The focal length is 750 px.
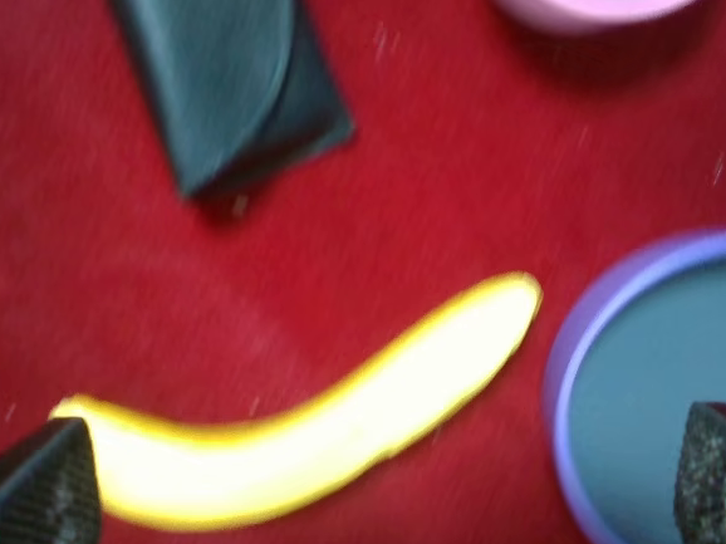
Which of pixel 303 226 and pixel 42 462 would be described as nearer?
pixel 42 462

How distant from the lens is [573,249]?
0.308m

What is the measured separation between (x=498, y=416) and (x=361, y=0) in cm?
17.6

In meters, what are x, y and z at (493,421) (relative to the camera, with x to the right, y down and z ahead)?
(0.054, 0.063, 0.318)

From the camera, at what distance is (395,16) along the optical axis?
11.50 inches

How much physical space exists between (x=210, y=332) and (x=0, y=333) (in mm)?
84

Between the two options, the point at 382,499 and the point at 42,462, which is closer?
the point at 42,462

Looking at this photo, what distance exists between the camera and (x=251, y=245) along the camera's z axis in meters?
0.304

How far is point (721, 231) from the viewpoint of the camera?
309 mm

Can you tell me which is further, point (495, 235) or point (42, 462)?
point (495, 235)

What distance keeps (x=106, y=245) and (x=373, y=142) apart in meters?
0.114

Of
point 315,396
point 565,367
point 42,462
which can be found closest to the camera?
point 42,462

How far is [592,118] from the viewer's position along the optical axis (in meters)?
0.300

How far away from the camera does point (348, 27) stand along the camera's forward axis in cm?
29.2

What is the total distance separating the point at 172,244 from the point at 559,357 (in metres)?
0.160

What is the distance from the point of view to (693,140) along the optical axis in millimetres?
303

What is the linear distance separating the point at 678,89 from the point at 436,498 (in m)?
0.192

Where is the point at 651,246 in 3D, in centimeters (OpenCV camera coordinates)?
(11.7, -1.0, 30.9)

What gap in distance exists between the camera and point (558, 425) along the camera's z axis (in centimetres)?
28.4

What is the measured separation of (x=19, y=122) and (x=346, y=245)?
134 mm

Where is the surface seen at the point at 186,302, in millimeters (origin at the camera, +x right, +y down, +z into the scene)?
(-71, 12, 306)

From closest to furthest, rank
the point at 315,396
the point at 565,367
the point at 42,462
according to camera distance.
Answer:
the point at 42,462
the point at 565,367
the point at 315,396

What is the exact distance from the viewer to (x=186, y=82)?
0.254 metres
